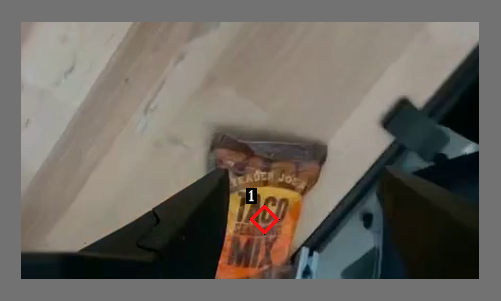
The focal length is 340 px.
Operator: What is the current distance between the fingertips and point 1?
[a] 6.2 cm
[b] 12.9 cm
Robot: b
